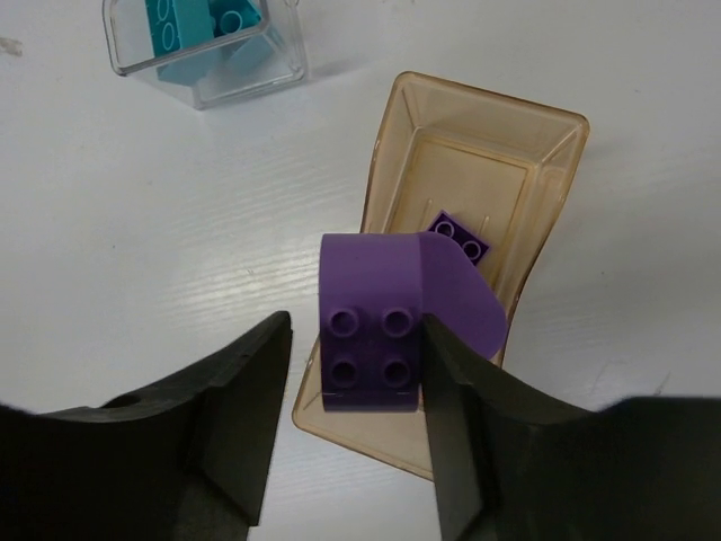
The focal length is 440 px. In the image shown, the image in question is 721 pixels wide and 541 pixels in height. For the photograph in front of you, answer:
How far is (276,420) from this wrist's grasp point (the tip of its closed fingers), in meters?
0.039

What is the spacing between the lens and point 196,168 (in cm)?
26.8

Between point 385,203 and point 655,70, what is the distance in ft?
0.502

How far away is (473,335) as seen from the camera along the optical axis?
16.4 cm

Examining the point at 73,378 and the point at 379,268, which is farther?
the point at 73,378

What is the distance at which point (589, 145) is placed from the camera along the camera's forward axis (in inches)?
9.03

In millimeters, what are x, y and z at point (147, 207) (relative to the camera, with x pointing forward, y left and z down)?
(274, 139, -37)

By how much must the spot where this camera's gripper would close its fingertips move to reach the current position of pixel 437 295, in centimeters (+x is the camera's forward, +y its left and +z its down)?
(1.0, -3.0, -0.9)

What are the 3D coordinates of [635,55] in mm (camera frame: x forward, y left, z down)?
(224, -136, -109)

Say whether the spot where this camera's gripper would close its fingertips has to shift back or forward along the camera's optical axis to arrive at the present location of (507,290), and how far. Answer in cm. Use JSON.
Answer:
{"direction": "forward", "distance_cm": 8.1}

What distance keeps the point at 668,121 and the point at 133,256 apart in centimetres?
31.3

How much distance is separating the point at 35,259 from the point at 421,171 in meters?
0.258

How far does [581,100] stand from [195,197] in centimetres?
22.5

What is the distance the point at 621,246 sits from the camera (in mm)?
227

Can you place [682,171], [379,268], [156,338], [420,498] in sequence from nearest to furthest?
[379,268], [682,171], [420,498], [156,338]

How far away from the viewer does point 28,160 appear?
0.946ft

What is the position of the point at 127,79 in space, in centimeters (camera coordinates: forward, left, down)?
(27.5, 15.3, -11.8)

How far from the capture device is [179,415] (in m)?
0.067

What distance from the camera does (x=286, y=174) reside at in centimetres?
25.8

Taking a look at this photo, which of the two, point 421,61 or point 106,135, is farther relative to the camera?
point 106,135

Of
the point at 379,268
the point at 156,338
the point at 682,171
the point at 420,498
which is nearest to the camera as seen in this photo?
the point at 379,268

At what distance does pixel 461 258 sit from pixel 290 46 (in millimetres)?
174

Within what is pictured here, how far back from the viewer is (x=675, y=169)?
0.729 feet

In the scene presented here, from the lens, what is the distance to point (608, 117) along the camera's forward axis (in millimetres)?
227

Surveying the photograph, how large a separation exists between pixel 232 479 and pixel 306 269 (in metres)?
0.173

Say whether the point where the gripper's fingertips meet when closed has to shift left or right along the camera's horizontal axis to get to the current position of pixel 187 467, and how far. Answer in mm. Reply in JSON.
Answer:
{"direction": "left", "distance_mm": 22}

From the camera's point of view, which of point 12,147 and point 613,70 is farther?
point 12,147
